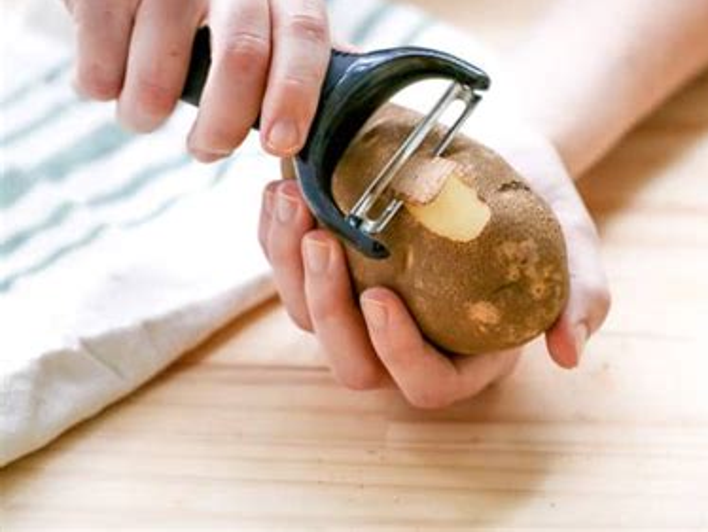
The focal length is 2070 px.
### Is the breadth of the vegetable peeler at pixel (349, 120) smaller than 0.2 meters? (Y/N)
Y

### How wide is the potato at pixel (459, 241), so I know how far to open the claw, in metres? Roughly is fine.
~0.07 meters

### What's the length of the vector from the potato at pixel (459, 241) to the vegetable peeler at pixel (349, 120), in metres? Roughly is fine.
~0.06 meters

